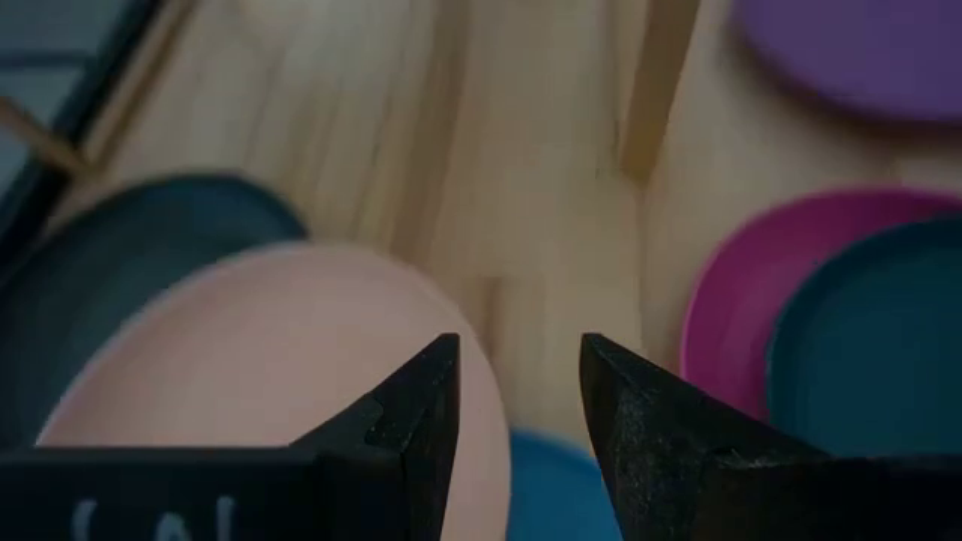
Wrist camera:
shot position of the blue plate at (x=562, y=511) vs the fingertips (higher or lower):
Lower.
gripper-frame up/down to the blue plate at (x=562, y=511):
Down by 11 centimetres.
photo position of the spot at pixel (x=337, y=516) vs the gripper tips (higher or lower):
Lower.
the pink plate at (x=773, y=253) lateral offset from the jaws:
Right by 13 centimetres.
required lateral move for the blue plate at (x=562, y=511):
Right.
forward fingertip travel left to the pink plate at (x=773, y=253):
14 centimetres.
